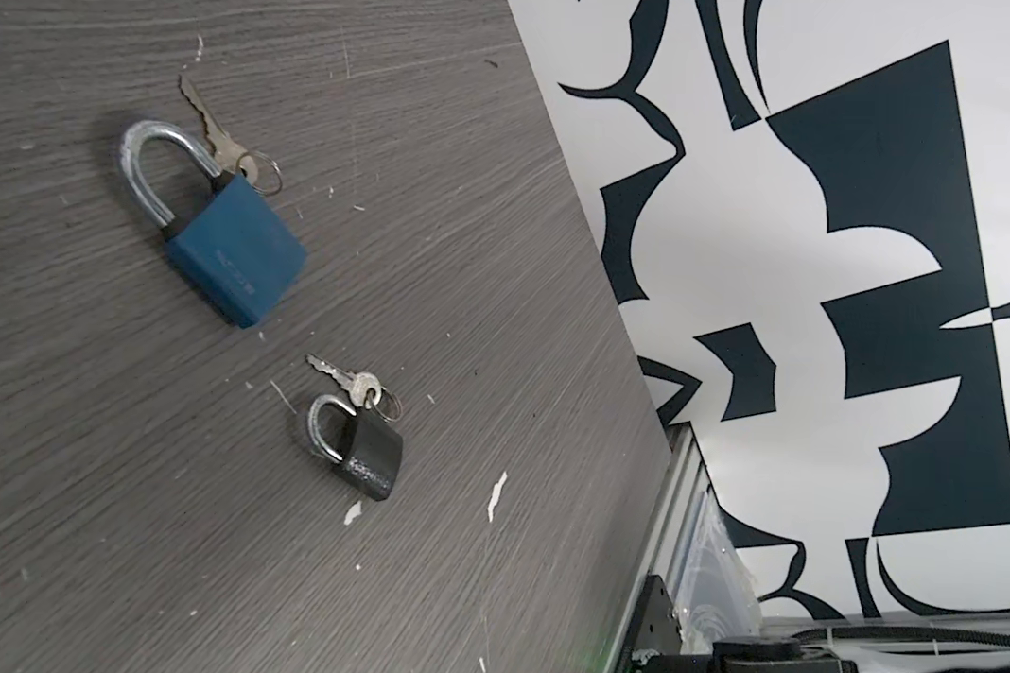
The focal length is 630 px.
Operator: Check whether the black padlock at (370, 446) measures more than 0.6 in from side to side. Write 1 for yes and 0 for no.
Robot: 1
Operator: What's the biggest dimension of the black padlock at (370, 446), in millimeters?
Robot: 49 mm
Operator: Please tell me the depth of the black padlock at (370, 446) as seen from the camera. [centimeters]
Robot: 28.6 cm
